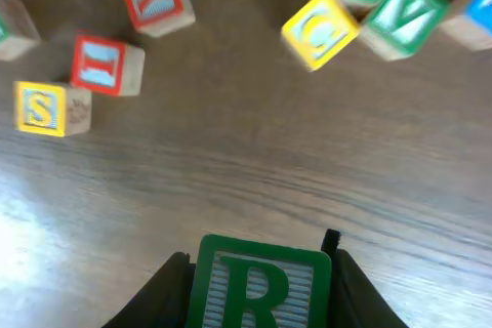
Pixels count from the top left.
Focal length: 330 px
Q1. Turn the image upside down: which of the green-marked cube at (x=260, y=288) or the yellow-faced cube at (x=322, y=28) would now appear lower?
A1. the yellow-faced cube

Q2. Turn the image a quarter turn counterclockwise. Which of the green-marked cube at (x=260, y=288) or the yellow-faced cube at (x=322, y=28) would then be further right?
A2. the green-marked cube

Q3. Would it be a mistake to say the green-marked cube at (x=260, y=288) is farther from the camera than the yellow-faced cube at (x=322, y=28)?
A3. yes

Q4. Compared with the yellow-faced cube at (x=322, y=28), does the green-marked cube at (x=260, y=288) need the focus ring turned more toward minimum focus?
A4. yes

